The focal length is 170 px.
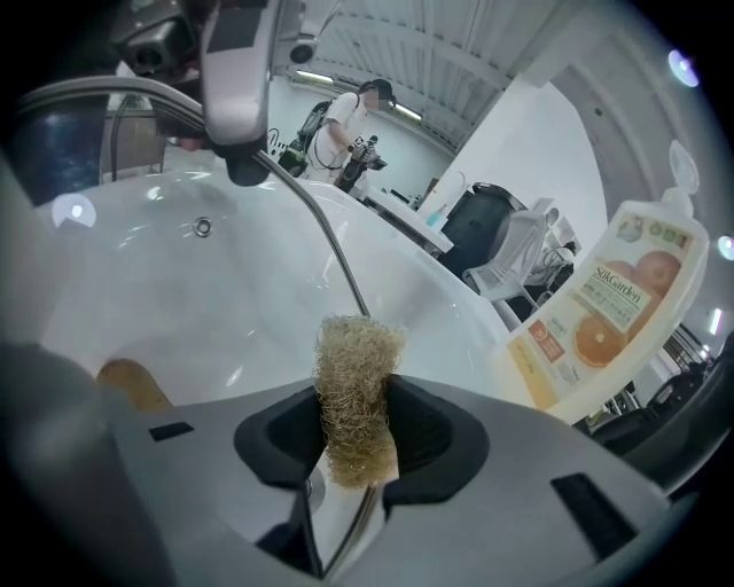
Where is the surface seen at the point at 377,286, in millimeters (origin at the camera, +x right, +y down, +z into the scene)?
(20, -5, 256)

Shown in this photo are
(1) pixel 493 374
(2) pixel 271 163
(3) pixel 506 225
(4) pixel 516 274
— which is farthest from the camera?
(3) pixel 506 225

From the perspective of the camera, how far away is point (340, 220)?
9.70 inches

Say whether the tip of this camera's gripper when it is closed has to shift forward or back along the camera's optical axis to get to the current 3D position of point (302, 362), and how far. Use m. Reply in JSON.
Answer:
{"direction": "forward", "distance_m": 0.060}

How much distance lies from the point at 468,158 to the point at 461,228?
74.6 centimetres

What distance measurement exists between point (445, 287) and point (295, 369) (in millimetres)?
225

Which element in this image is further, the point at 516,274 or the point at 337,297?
the point at 516,274

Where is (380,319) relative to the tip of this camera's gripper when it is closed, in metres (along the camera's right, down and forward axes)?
(0.031, -0.008, 0.149)

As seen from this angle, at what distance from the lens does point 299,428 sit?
62 mm

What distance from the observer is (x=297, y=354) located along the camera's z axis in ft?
0.56

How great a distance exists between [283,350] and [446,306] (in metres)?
0.21

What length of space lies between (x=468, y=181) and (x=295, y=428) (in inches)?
74.86

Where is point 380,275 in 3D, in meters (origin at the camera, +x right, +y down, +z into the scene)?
(0.024, -0.020, 0.255)

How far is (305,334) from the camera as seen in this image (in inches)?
7.63

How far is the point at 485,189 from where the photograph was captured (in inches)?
41.88

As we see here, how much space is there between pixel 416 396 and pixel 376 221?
0.908 ft

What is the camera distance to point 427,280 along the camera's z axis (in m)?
0.25

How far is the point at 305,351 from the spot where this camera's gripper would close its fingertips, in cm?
9.3

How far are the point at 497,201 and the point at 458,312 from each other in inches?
50.51

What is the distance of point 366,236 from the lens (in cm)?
25.3

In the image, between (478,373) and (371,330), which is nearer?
(371,330)

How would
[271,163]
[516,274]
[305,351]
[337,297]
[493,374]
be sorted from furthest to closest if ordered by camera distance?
[516,274], [337,297], [305,351], [493,374], [271,163]

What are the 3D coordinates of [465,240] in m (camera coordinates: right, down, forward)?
(0.727, -0.355, 1.118)

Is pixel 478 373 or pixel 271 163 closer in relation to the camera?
pixel 271 163

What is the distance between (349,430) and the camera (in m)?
0.08

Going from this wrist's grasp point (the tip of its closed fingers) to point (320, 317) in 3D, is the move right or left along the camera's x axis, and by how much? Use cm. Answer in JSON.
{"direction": "left", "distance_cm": 5.0}

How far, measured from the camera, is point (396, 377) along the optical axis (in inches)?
3.75
